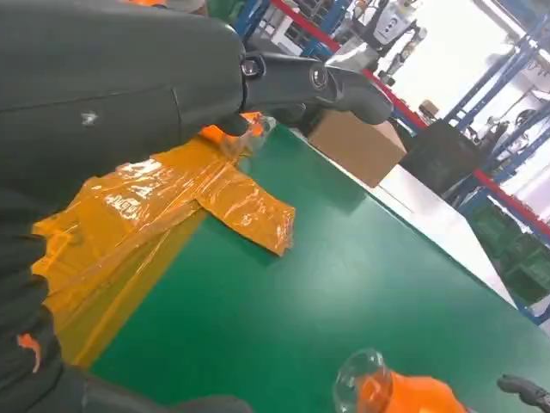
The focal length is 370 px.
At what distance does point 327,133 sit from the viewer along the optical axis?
0.825 meters

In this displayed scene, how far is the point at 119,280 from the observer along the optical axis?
0.954 ft

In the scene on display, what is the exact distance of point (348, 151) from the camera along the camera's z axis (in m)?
0.835

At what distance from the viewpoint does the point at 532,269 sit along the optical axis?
2273 mm

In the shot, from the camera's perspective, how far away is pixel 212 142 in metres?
0.545

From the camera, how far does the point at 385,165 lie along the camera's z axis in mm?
839

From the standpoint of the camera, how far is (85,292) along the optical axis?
0.264 metres

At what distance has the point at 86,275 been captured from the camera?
27.2cm

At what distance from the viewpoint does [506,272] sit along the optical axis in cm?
230.5
